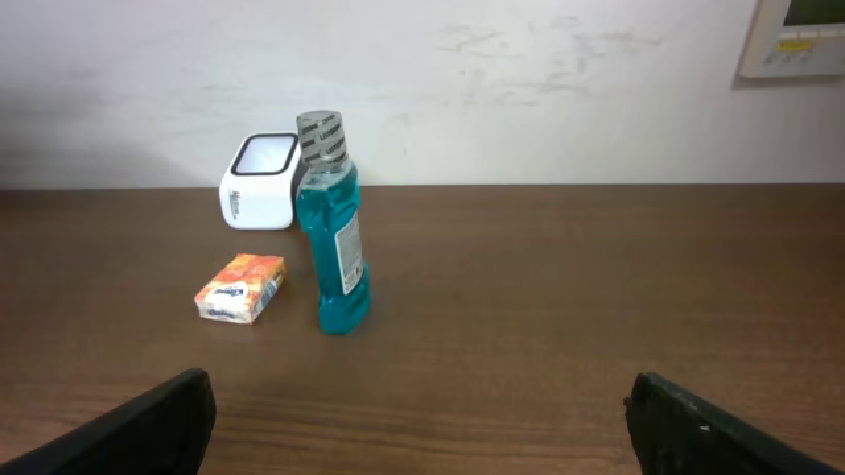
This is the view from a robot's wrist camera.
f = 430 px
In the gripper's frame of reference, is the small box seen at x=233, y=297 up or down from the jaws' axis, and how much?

It's 13.4cm down in the gripper's frame.

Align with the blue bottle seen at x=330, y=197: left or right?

My answer: left.

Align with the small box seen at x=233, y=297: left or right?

My answer: left.

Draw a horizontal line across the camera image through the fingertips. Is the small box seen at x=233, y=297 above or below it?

The small box seen at x=233, y=297 appears above the fingertips in the camera image.

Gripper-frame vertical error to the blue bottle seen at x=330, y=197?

Move 2.8cm down.

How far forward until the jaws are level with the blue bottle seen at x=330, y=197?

About 21.0cm.

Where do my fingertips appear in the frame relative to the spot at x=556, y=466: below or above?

In the frame, the fingertips are above the spot at x=556, y=466.

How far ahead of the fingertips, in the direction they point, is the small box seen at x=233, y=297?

The small box seen at x=233, y=297: 24.6cm.

